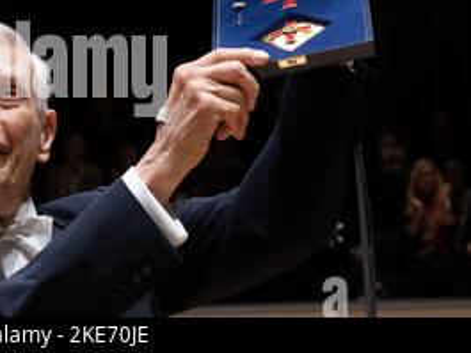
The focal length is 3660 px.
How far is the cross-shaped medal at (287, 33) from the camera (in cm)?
410.1
